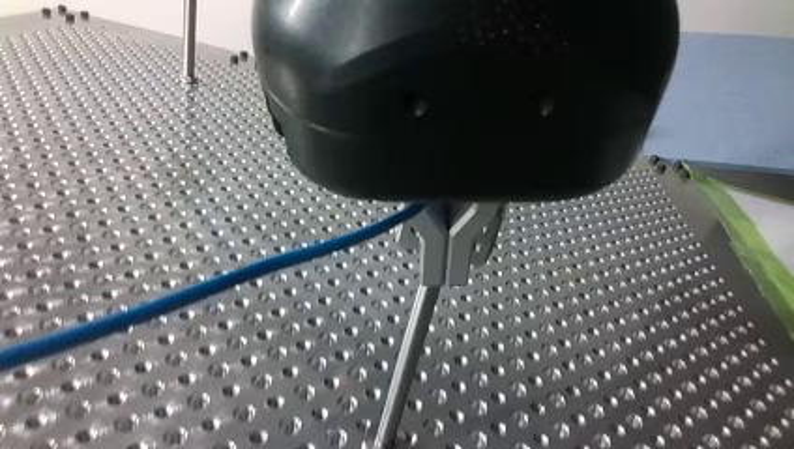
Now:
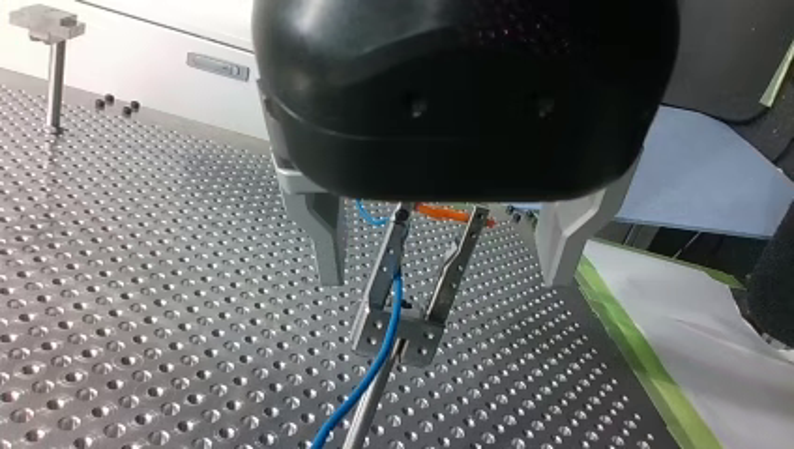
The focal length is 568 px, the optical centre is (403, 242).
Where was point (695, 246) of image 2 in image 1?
out of view
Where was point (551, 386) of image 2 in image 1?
[678, 340]
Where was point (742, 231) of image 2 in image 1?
out of view
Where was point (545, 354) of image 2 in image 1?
[676, 307]
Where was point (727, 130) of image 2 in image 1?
out of view
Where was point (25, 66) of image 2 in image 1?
[175, 29]
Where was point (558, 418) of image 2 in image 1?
[682, 374]
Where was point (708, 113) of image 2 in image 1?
out of view
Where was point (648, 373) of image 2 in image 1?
out of view
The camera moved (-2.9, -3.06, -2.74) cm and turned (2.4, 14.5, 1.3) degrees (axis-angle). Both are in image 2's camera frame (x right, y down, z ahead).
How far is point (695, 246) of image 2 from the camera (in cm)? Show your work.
Match in image 1: out of view, so can't triangulate
Depth by eye: about 120.8 cm
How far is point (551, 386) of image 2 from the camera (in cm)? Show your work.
Match in image 1: (678, 340)
Lens distortion: small
With the camera's turn undone = (678, 340) rotated by (-2.4, -14.5, -1.3) degrees = (520, 351)
Shift in y = 351 - 386 = -35 px
Pixels from centre = 351 - 242 = 109 px
Depth = (focal length * move down - pixels from centre * move ahead) / shift = (568 * (-3.06) - 109 * (-2.74)) / (-35) = (-1738.08 - (-298.66)) / (-35) = -1439.42 / (-35) = 41.1 cm
